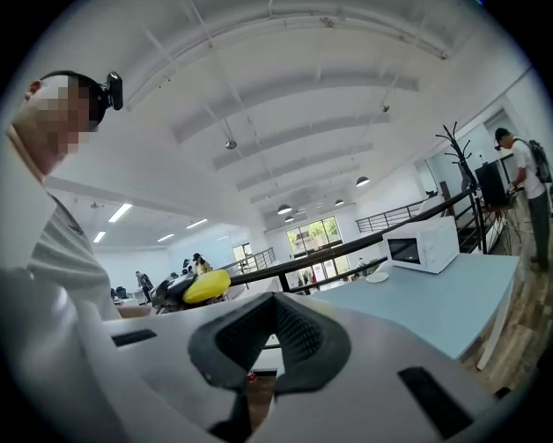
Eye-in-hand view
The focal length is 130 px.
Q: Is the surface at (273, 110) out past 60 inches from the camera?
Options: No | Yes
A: Yes
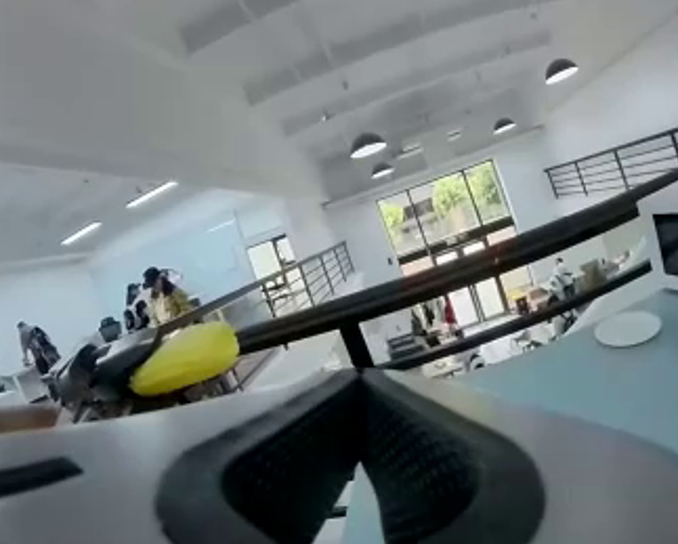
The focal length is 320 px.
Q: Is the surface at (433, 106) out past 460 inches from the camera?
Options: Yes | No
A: No
